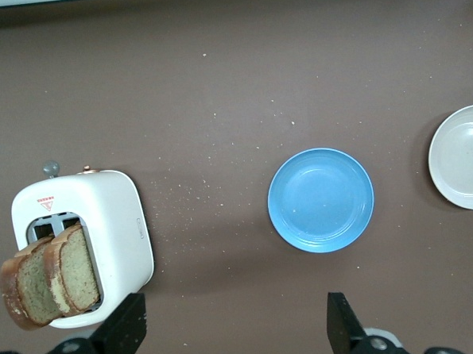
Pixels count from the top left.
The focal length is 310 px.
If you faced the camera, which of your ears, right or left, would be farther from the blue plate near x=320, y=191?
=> Right
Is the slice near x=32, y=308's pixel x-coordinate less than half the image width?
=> Yes
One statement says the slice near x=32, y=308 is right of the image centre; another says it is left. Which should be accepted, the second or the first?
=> The second
